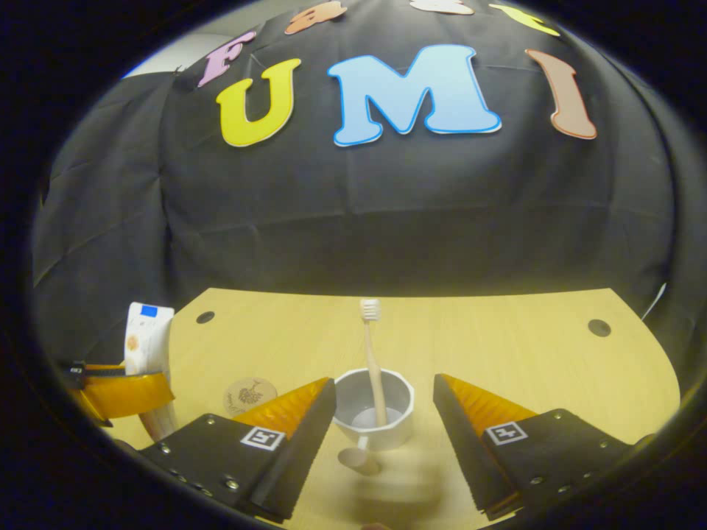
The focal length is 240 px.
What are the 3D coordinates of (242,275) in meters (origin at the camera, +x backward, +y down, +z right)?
(-0.708, 0.037, -0.362)

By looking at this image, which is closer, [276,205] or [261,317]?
[261,317]

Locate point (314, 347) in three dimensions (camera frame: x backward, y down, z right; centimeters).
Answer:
(-37.4, 15.7, -6.9)

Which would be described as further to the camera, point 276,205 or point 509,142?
point 276,205

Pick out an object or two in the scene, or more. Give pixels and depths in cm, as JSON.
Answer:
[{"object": "desktop", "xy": [537, 353], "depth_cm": 25.1}, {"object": "cup", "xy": [367, 419], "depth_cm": 22.1}]

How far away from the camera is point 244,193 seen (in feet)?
1.909

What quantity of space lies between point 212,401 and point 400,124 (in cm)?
66.1

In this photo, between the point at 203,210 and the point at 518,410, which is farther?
the point at 203,210

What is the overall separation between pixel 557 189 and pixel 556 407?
0.460 m

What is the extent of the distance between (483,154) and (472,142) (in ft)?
0.118

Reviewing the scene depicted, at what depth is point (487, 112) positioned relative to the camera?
313mm

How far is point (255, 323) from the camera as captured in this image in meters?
0.461

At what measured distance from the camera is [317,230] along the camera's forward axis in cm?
56.0

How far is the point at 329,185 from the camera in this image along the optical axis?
50.2cm

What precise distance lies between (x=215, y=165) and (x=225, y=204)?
0.492 ft

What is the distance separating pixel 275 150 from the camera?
0.506 meters

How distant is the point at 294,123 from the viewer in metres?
0.463

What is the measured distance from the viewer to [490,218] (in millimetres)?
415
